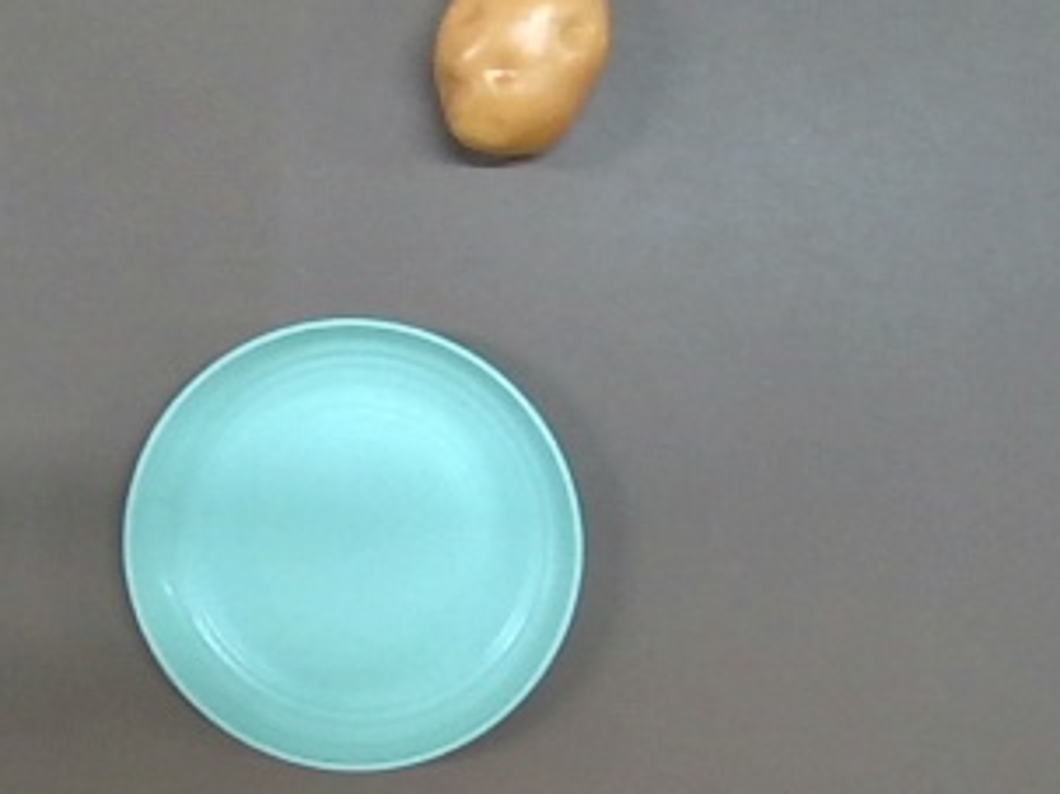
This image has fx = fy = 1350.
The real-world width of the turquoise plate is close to 19.7 centimeters.
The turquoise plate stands 2.1 centimeters high.
